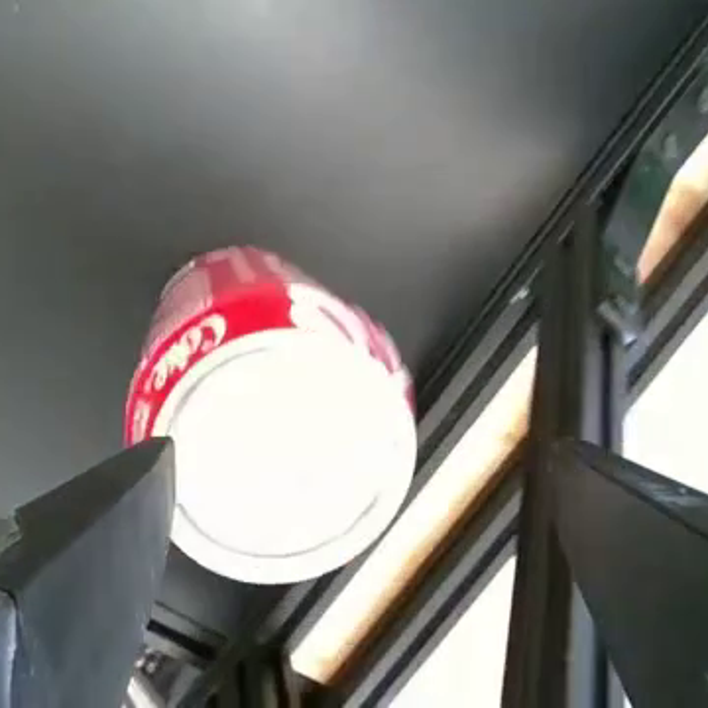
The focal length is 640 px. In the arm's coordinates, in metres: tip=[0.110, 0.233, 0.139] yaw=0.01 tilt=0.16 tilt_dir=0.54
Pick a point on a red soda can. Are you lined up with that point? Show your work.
Red soda can: at (282, 443)
Spot straight below the gripper: (337, 420)
Offset right in the picture ≈ -0.011 m
Offset up in the picture ≈ -0.005 m
Picture right, in the arm's axes = (cos(yaw), sin(yaw)) = (cos(0.01), sin(0.01)) = (1.000, 0.010)
Picture up, in the arm's axes = (-sin(yaw), cos(yaw)) = (-0.010, 1.000)
Move = offset right · picture right + offset up · picture up = -0.011 · (1.000, 0.010) + (-0.005) · (-0.010, 1.000) = (-0.011, -0.005) m
Goal = tip + move = (0.110, 0.233) + (-0.011, -0.005) = (0.099, 0.228) m
Distance to move = √((-0.011)² + (-0.005)²) = 0.012 m
Lined up (within 0.02 m)? 0.012 < 0.02, so yes
